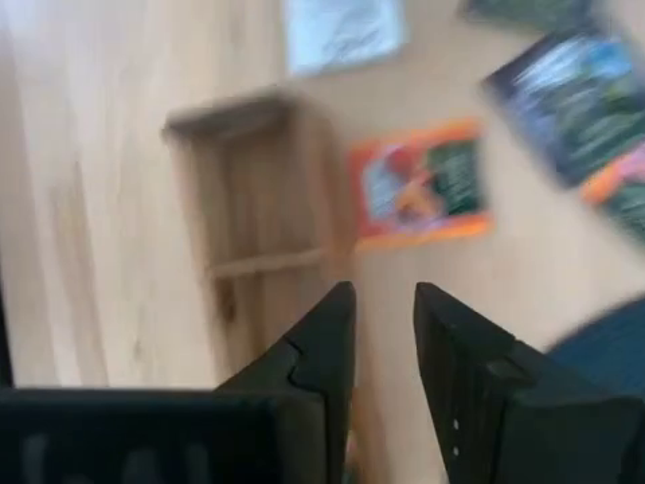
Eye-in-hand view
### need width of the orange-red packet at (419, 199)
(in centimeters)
Somewhere near 7.2 cm.

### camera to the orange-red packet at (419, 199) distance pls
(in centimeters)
The camera is 25.0 cm from the orange-red packet at (419, 199).

